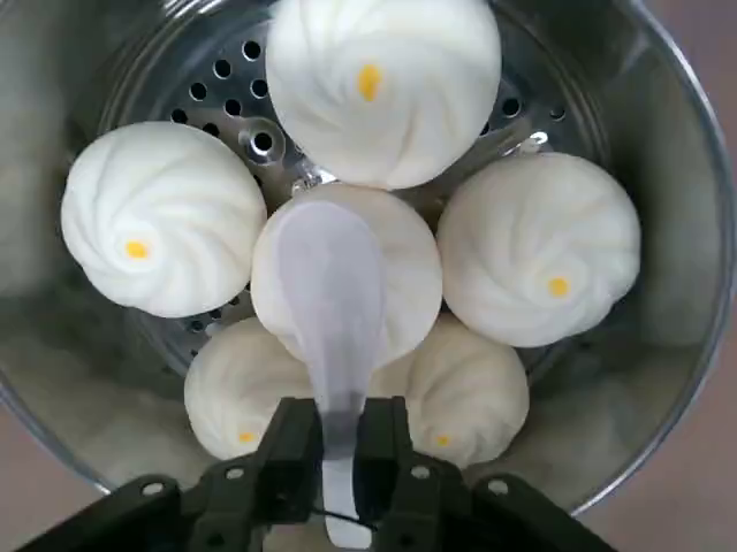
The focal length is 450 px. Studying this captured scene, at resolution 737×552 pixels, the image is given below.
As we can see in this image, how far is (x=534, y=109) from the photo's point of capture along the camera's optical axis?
0.18m

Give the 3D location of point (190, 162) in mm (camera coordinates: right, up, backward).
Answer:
(-65, 43, -160)

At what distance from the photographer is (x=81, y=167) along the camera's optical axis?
158 millimetres

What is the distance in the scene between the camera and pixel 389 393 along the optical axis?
0.19 m

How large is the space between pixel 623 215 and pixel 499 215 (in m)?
0.04

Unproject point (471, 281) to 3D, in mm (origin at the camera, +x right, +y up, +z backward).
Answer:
(37, 0, -167)

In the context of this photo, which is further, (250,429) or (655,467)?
(655,467)

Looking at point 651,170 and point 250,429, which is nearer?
point 651,170

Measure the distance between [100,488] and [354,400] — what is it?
114mm

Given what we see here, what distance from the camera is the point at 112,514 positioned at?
0.09 meters

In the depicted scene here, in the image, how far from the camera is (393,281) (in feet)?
0.54

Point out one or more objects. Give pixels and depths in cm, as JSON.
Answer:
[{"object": "spoon", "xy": [333, 289], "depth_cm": 14.5}]

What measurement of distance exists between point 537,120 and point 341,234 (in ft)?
0.32

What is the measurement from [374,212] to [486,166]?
0.05 meters

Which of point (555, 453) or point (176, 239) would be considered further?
point (555, 453)

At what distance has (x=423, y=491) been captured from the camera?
9.3 centimetres

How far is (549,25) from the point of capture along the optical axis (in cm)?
15.6

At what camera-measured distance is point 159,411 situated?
227mm
